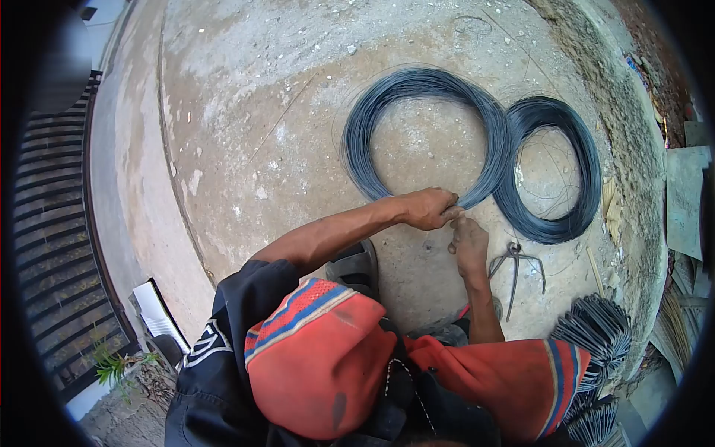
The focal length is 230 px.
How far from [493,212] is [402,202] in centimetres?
25.3

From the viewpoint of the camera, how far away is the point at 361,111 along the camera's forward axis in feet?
1.38

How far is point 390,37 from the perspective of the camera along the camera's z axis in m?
0.40

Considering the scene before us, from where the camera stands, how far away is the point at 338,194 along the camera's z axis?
489 mm

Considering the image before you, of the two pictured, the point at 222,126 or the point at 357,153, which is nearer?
the point at 357,153

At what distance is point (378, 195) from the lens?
454 millimetres

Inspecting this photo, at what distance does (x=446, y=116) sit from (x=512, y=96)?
17.8 centimetres

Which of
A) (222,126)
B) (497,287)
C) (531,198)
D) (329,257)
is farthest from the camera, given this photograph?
(222,126)

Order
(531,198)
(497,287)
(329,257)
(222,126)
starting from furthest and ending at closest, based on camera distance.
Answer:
(222,126), (497,287), (531,198), (329,257)

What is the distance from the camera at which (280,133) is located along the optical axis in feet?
1.60

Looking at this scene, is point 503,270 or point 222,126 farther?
point 222,126

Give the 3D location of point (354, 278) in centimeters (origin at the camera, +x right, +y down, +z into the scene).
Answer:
(-2.4, 11.4, 45.1)

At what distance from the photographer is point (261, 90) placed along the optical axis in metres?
0.48

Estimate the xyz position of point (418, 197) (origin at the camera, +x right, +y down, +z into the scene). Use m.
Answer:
(0.075, -0.035, 0.327)

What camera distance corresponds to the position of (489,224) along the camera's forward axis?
1.460ft

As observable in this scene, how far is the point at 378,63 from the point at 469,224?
15.46 inches

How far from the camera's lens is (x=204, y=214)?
22.40 inches

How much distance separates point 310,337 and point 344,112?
458 mm

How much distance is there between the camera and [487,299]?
0.34 metres

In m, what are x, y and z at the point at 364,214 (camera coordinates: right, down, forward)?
(-0.002, -0.010, 0.314)

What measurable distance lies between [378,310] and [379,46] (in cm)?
53.6

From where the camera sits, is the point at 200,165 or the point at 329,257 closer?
the point at 329,257

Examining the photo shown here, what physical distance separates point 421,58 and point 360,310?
0.52 metres
